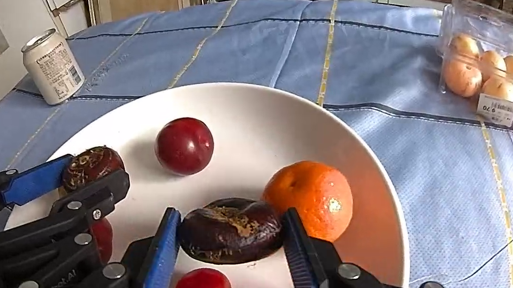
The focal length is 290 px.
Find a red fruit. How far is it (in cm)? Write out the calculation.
Location: (185, 140)
Edges: (155, 146), (213, 146)
Size in pixels = 213 - 155 = 58 px
Real size ≈ 4.0 cm
Depth = focal length · real size / size in pixels = 290 · 4.0 / 58 = 20.0 cm
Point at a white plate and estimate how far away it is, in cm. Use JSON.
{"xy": [270, 140], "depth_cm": 20.7}
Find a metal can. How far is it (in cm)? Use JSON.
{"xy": [50, 63], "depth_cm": 30.2}
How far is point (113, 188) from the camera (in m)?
0.151
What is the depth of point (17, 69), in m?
1.046
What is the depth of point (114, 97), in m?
0.319
